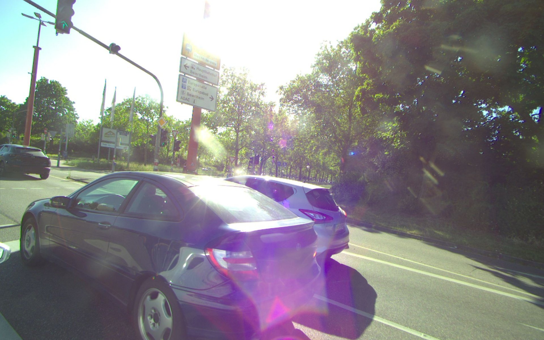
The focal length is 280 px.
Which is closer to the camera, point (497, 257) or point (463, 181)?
point (497, 257)

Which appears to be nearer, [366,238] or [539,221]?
[366,238]

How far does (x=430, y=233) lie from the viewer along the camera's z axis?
34.4 ft

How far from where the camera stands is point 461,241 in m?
9.70

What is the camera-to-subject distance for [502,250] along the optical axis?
8.85 m

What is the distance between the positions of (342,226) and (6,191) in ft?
36.8

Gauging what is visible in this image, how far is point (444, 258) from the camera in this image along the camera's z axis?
24.5ft

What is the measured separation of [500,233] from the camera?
10739mm

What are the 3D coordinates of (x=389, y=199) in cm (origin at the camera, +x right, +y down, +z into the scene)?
(630, 112, 1518)

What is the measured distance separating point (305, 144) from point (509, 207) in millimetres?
20585

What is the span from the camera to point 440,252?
326 inches

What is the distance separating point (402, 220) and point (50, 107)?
65.9m

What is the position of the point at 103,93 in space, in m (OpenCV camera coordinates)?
(-19.93, -9.46, 32.87)

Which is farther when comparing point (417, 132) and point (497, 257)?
point (417, 132)

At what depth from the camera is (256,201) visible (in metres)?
2.43

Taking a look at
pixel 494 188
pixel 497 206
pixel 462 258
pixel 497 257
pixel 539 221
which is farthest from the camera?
pixel 494 188

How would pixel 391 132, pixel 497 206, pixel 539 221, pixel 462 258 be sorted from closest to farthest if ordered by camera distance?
pixel 462 258 → pixel 539 221 → pixel 497 206 → pixel 391 132

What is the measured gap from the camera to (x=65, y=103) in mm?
56714

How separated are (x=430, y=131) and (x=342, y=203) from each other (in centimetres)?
806

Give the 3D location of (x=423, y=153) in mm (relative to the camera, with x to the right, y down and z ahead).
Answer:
(6585, -991, 12244)

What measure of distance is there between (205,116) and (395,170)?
25911 mm

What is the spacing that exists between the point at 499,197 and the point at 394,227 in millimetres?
4646

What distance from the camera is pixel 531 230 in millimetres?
9971
